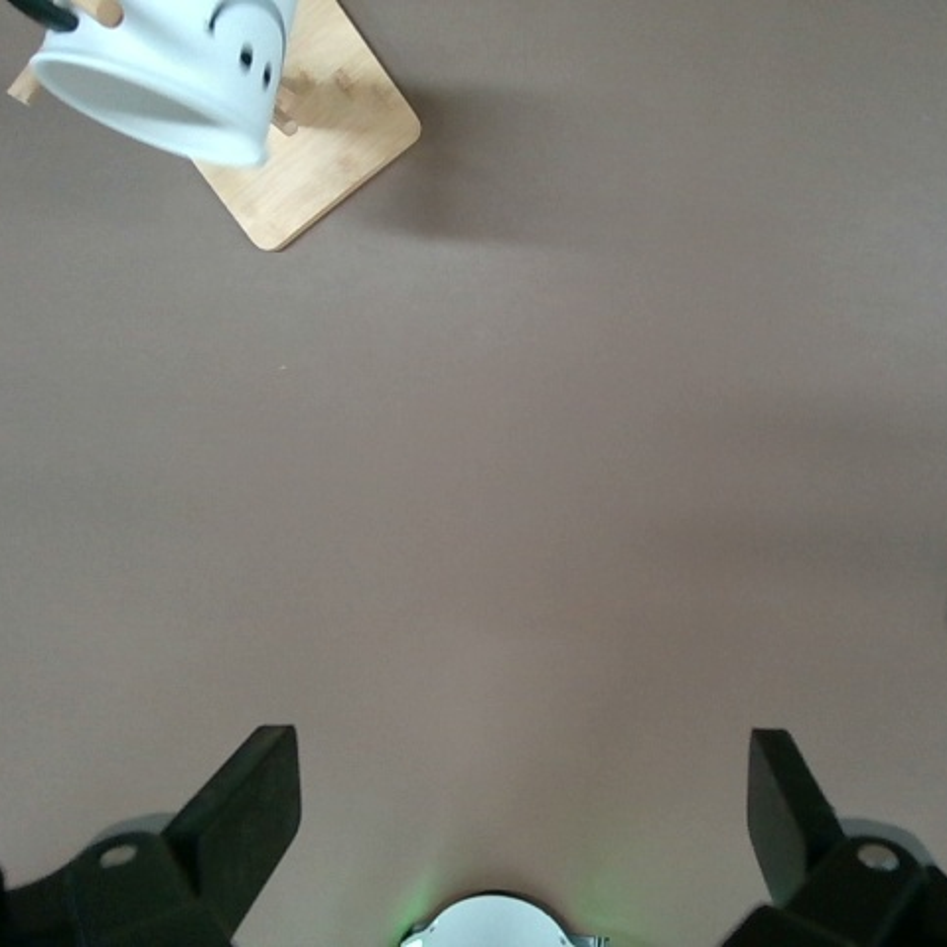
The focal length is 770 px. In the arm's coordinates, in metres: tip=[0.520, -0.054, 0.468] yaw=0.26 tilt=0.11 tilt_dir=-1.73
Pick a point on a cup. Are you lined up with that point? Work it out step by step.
Cup: pixel (182, 77)
Spot straight below the gripper: (584, 451)
Offset right in the image ≈ -0.152 m
Offset up in the image ≈ 0.200 m
Image right, in the arm's axes = (cos(yaw), sin(yaw)) = (cos(0.26), sin(0.26)) = (0.966, 0.257)
Image up, in the arm's axes = (-sin(yaw), cos(yaw)) = (-0.257, 0.966)
Move = offset right × image right + offset up × image up = -0.152 × (0.966, 0.257) + 0.200 × (-0.257, 0.966) = (-0.198, 0.154) m
Goal = tip + move = (0.520, -0.054) + (-0.198, 0.154) = (0.322, 0.100) m
Length of the move = √((-0.198)² + 0.154²) = 0.251 m
Lined up (within 0.02 m)? 0.251 ≥ 0.02, so no
